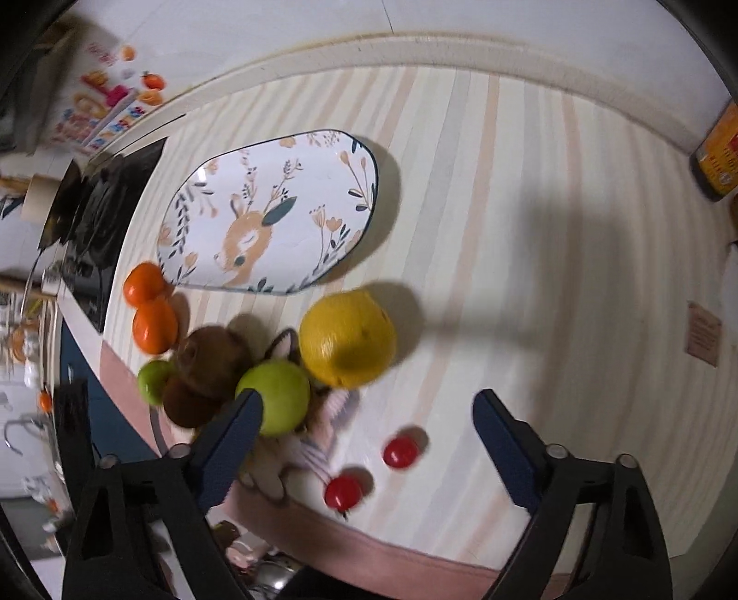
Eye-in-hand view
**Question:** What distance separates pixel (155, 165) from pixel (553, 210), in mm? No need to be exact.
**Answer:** 615

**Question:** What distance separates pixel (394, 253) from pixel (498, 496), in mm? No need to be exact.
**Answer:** 208

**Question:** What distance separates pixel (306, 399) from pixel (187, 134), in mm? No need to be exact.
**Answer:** 489

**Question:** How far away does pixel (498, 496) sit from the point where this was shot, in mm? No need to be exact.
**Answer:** 168

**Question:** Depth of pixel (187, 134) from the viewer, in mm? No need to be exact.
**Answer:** 352

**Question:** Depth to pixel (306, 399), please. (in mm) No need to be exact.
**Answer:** 196

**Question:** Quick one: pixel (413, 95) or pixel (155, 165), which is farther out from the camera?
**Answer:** pixel (155, 165)

